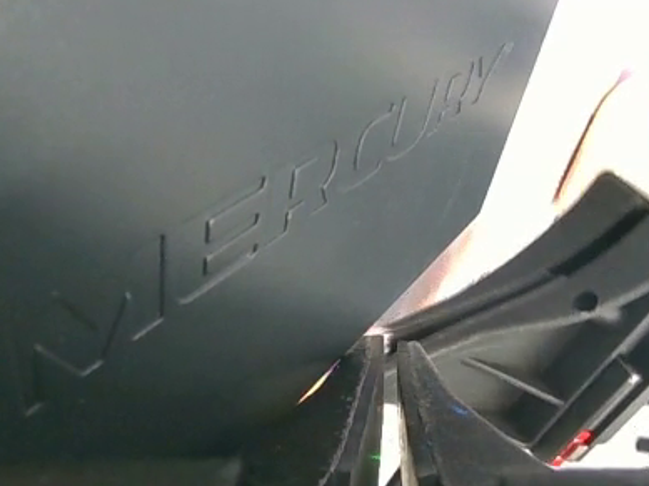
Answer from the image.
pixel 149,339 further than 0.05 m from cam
yes

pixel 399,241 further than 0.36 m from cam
no

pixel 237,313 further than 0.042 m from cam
yes

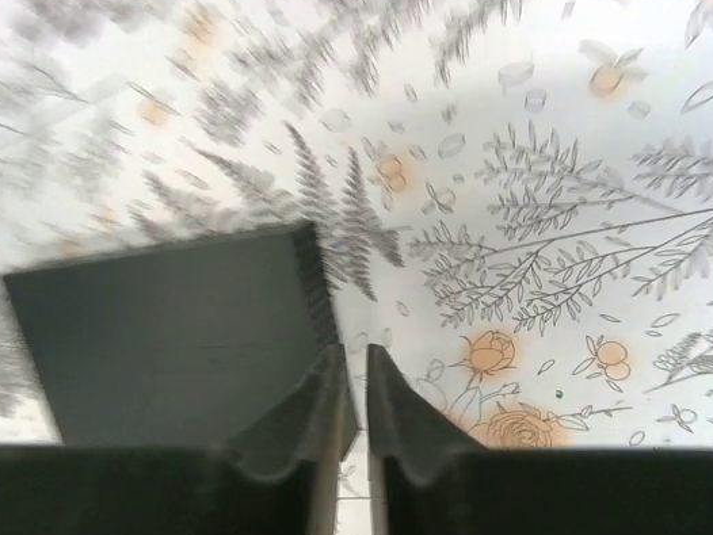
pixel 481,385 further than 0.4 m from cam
no

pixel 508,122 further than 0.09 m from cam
yes

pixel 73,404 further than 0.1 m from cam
yes

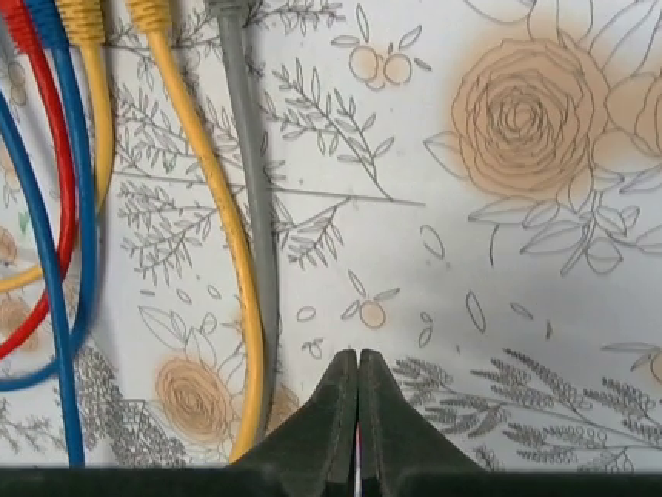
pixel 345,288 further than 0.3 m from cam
no

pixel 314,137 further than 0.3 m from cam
no

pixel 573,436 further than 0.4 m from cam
no

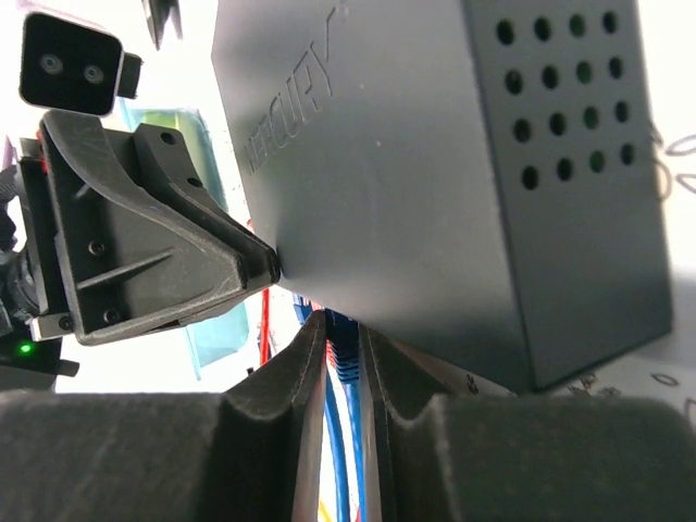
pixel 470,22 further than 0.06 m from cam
no

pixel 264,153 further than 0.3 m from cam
no

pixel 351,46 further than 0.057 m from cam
yes

